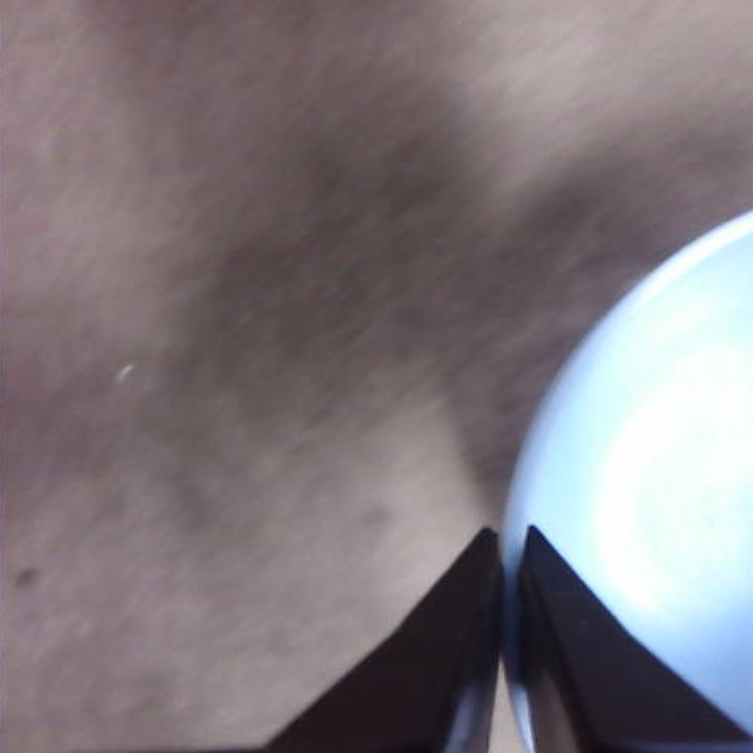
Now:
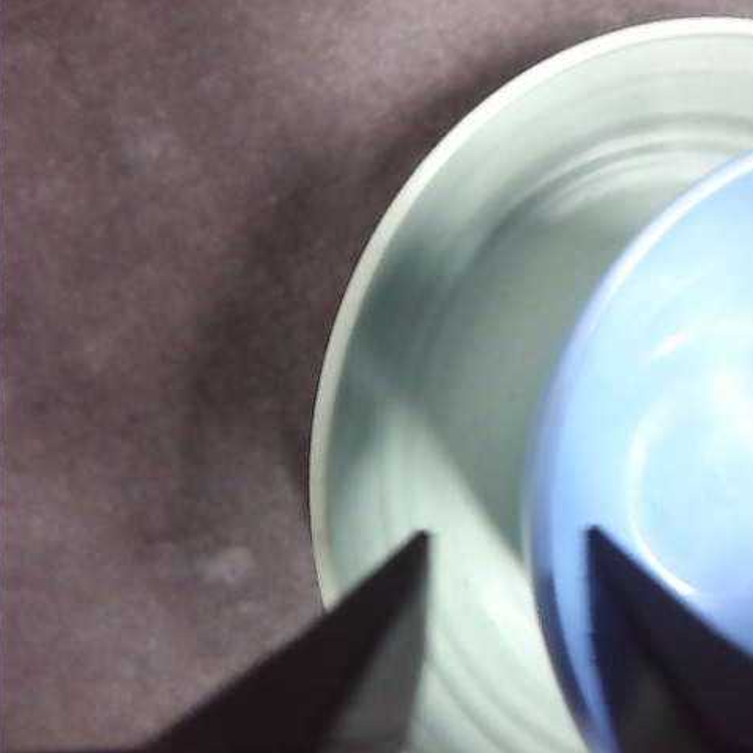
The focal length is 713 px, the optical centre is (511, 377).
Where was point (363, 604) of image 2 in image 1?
on the gripper
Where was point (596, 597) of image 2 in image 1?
on the gripper
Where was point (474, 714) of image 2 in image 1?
out of view
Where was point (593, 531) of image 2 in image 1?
on the gripper
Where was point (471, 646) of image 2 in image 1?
out of view
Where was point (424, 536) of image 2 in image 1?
on the gripper
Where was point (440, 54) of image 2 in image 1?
out of view
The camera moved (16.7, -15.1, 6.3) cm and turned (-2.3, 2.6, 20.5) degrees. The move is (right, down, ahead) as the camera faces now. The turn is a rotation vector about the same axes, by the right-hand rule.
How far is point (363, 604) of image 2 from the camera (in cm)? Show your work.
Match in image 1: it moves with the camera, so can't triangulate
Depth by eye ≈ 9.5 cm
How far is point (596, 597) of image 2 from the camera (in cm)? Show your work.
Match in image 1: it moves with the camera, so can't triangulate
Depth by eye ≈ 10.7 cm
